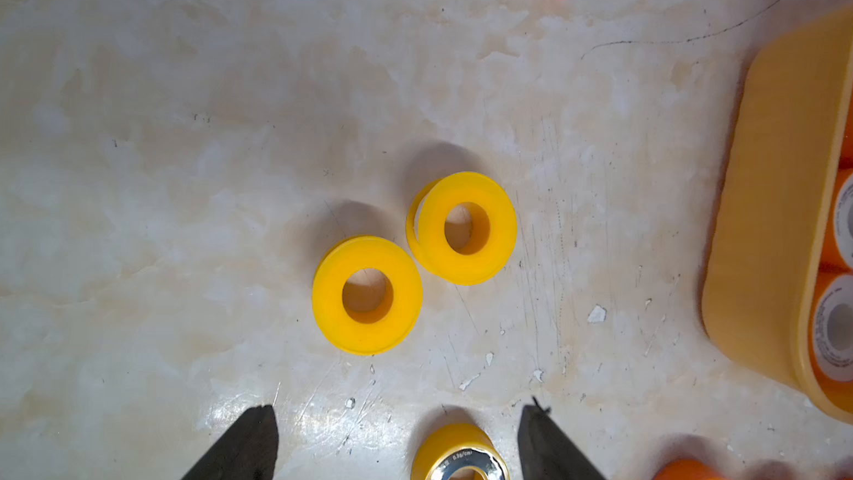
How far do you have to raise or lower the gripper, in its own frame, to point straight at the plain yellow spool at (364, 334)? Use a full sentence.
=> The gripper's vertical error to the plain yellow spool at (364, 334), expressed in its own frame, is 44 millimeters down.
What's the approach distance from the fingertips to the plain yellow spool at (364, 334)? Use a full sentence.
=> In the pointing direction, the distance still to close between the jaws and the plain yellow spool at (364, 334) is 82 millimeters.
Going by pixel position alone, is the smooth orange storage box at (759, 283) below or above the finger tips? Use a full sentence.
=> In the picture, the smooth orange storage box at (759, 283) is above the finger tips.
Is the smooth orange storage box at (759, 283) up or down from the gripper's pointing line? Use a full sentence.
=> In the gripper's own frame, the vertical direction toward the smooth orange storage box at (759, 283) is down.
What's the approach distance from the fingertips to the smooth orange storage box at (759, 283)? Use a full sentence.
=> In the pointing direction, the distance still to close between the jaws and the smooth orange storage box is 116 millimeters.
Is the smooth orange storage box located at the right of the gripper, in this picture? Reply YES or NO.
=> YES
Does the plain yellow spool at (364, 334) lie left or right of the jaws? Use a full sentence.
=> The plain yellow spool at (364, 334) lies to the gripper's left.
